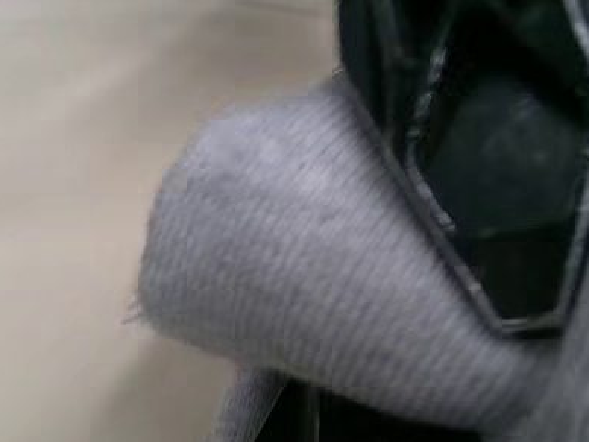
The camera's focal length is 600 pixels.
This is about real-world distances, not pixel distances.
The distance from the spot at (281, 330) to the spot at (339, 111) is 0.02 m.
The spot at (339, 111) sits 0.06 m from the camera.
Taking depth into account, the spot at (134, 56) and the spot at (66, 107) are 0.03 m apart.
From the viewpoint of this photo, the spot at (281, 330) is 0.05 m away.
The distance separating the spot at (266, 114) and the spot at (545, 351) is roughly 0.03 m.
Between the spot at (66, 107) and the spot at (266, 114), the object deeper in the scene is the spot at (66, 107).
